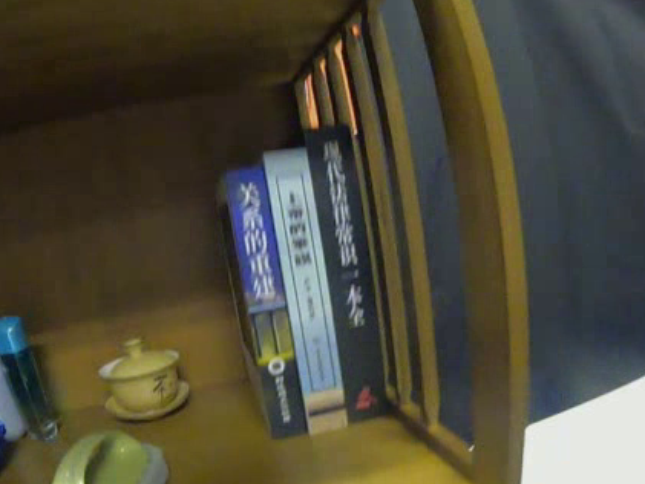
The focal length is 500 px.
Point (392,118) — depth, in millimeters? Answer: 336 millimeters
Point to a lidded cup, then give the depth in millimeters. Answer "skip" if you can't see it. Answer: (143,379), 451 millimeters
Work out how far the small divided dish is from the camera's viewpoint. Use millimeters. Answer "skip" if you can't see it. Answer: skip
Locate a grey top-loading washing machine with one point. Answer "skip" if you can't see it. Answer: skip
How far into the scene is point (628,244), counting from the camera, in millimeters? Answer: 1027 millimeters
